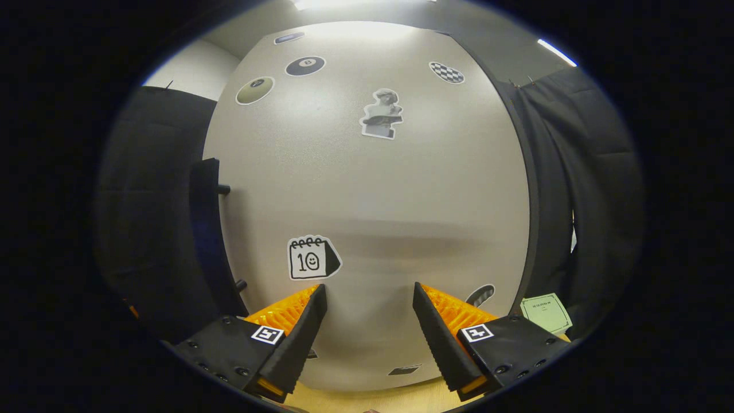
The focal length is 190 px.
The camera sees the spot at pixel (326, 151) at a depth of 147 millimetres.
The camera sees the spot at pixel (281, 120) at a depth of 142 millimetres.
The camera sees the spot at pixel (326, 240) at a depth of 146 millimetres.
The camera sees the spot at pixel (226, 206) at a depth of 135 millimetres.
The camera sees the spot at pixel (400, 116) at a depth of 157 millimetres.
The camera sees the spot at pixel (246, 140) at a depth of 138 millimetres.
